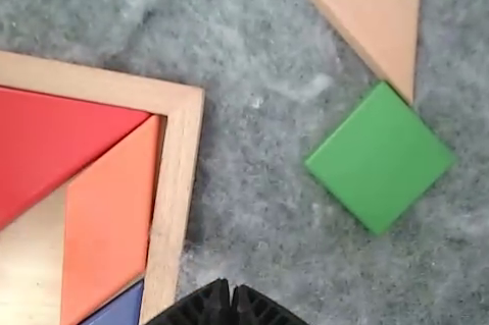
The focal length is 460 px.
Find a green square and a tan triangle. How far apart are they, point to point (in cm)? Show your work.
Green square: pixel (383, 157), depth ≈ 14.9 cm
Tan triangle: pixel (374, 16), depth ≈ 14.2 cm
Offset in the image plane ≈ 4.2 cm
Depth offset = 14.9 - 14.2 = 0.7 cm
Distance = √(offset in the image plane² + depth offset²) = √(4.2² + 0.7²) = 4.3 cm
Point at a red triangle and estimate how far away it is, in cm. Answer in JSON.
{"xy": [6, 146], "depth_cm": 13.9}
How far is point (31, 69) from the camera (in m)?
0.137
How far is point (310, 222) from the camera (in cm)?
15.9
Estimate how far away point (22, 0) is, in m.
0.143
